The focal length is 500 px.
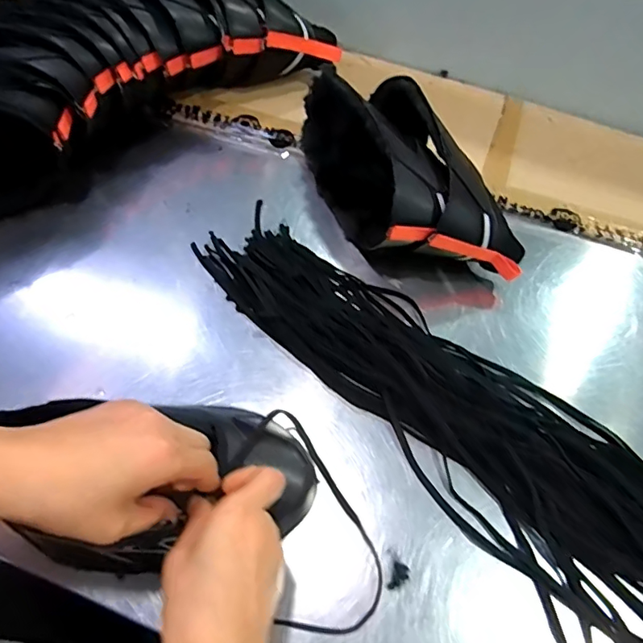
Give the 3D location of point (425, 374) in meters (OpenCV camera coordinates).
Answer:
(0.090, 0.045, 0.429)

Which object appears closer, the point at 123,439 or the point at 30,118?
the point at 123,439

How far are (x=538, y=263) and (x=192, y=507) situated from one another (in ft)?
1.35

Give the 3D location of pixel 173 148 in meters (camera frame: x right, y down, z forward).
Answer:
(-0.176, -0.206, 0.594)

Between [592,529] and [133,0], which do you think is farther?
[133,0]

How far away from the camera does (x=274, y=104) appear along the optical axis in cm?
62.1

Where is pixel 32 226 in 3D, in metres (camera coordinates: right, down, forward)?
(-0.302, -0.099, 0.523)

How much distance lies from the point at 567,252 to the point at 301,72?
1.273 feet

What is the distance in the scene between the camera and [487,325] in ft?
1.58

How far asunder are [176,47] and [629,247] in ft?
1.76

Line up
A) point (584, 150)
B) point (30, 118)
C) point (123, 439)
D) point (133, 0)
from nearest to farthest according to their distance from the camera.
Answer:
1. point (123, 439)
2. point (30, 118)
3. point (133, 0)
4. point (584, 150)

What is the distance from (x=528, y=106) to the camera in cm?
65.8

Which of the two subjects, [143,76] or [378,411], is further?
[143,76]

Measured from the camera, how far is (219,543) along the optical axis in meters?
0.28

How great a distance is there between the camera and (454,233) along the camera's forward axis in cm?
45.9

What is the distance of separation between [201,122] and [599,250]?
1.564ft

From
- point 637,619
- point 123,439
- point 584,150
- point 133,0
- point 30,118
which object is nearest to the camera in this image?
point 123,439

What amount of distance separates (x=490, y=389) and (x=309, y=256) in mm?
214

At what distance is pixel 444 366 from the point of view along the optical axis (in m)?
0.43

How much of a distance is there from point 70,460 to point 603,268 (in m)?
0.52

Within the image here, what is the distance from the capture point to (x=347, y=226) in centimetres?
53.4

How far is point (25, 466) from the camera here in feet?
0.83

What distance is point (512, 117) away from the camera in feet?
2.14
